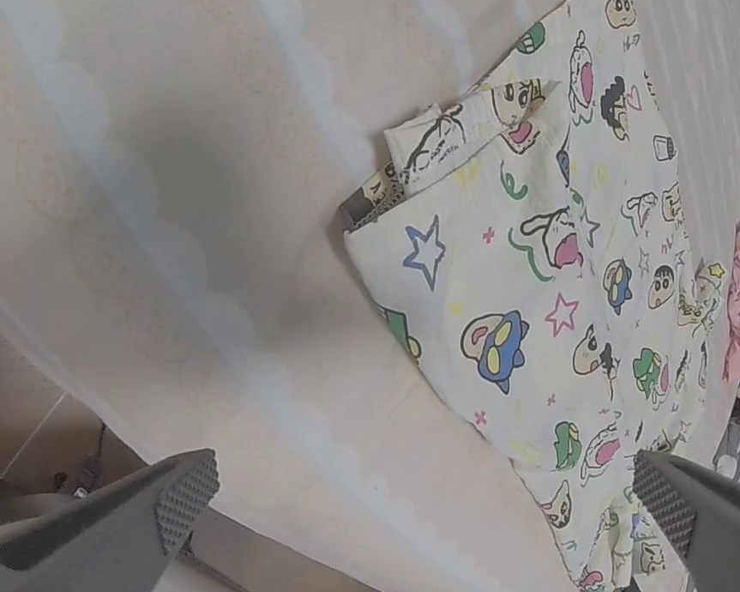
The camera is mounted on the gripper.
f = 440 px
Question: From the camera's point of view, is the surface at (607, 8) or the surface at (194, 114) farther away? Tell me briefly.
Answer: The surface at (607, 8) is the farther one.

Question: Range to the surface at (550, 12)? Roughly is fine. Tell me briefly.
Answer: I'd estimate 9 inches.

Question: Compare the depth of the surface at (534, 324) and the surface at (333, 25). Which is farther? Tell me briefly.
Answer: It's the surface at (534, 324).

